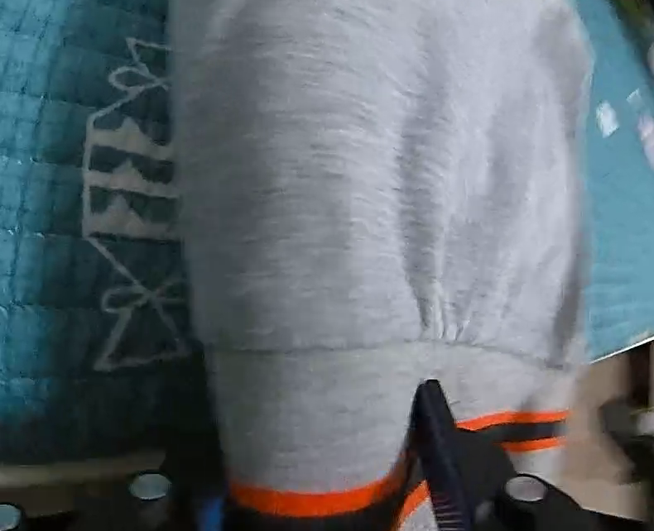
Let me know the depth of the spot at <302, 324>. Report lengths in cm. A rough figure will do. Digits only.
10
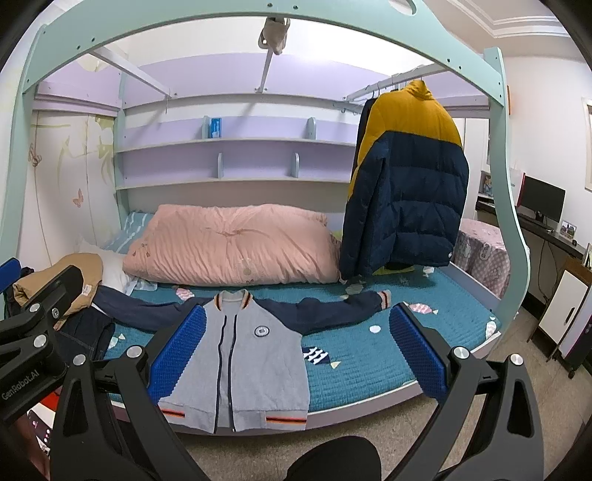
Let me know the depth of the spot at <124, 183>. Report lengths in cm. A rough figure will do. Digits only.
120
